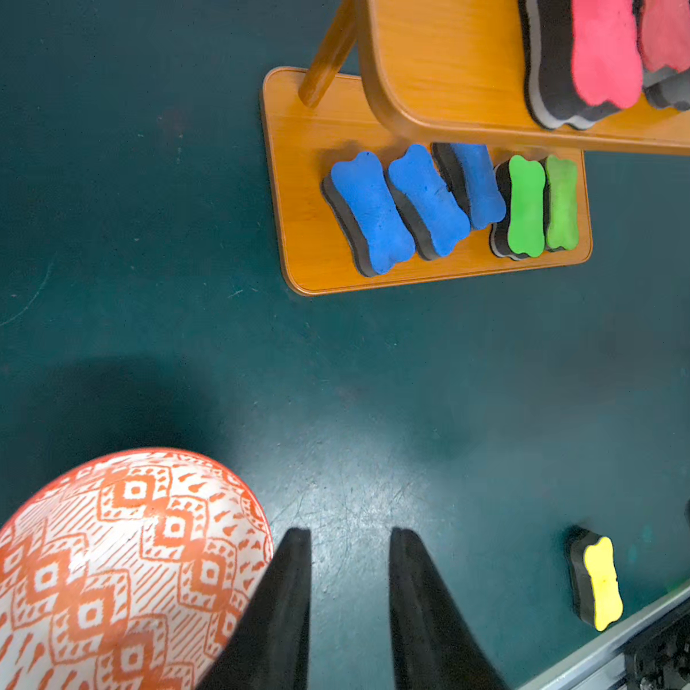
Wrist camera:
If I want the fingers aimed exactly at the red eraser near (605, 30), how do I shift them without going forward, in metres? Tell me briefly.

I'd say 0.087 m right and 0.116 m up.

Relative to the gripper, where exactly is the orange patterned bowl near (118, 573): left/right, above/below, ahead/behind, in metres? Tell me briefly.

Move the gripper 0.120 m left, 0.104 m down and 0.062 m forward.

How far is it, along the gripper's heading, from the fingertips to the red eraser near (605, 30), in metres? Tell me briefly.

Roughly 0.100 m.

